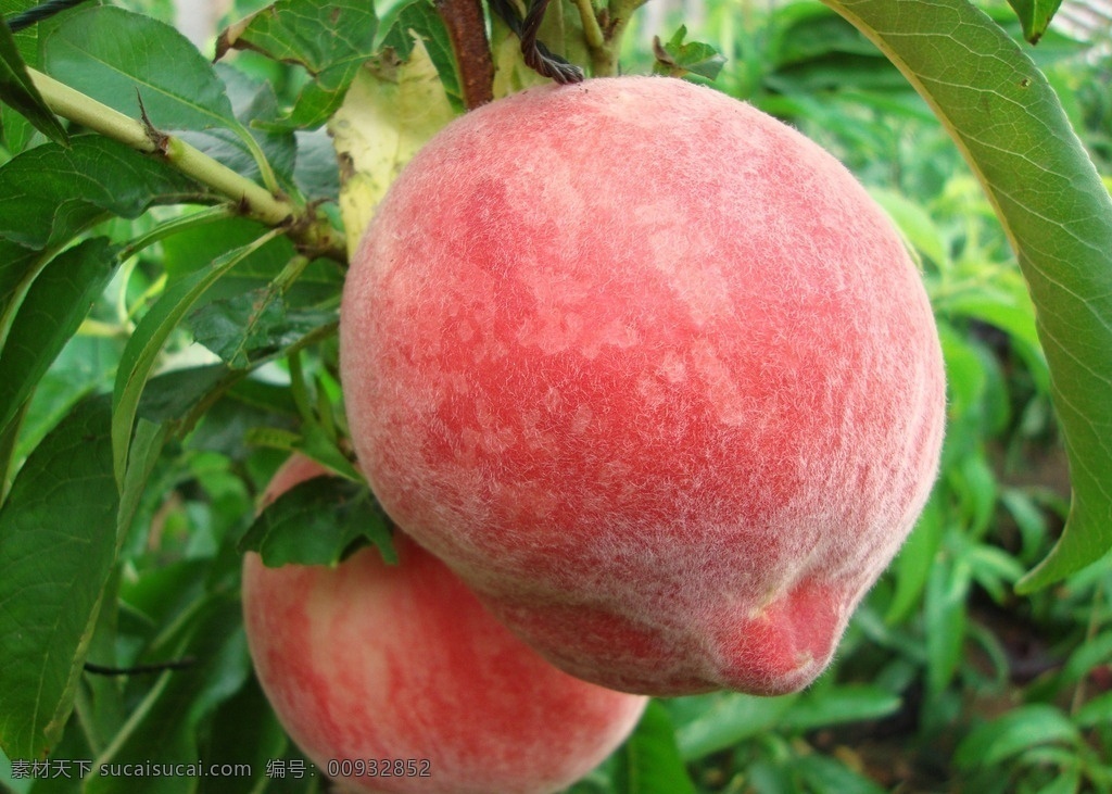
Input: How far back from the lens is the stem at <191, 165>? Reply in plain English.
Output: Looking through the camera, the stem at <191, 165> is about 22.5 cm away.
Input: What's the distance from my viewpoint to the ripe peach at <643, 379>? Reply in plain English.
Output: In camera coordinates, the ripe peach at <643, 379> has a depth of 19.0 cm.
Input: How far into the scene is the green leaf at <154, 341>, counting from the camera? Reply in plain English.
Output: The green leaf at <154, 341> has a depth from the camera of 21.5 cm.
Input: From where this photo was taken, how far away is point <411, 577>? Reply in plain English.
Output: Measured from the camera, point <411, 577> is 26.3 cm away.
Input: how far away is point <1111, 452> from the camera in this shot
Reply in plain English.
Output: Relative to the camera, point <1111, 452> sits at a depth of 22.4 cm.
Input: Checking: how far is point <380, 302> from my camera right now? Reply in plain English.
Output: In this image, the depth of point <380, 302> is roughly 20.9 cm.
Input: Compute the depth of point <397, 471> in camera coordinates. Reply in plain English.
Output: Point <397, 471> appears at a camera distance of 20.9 cm.
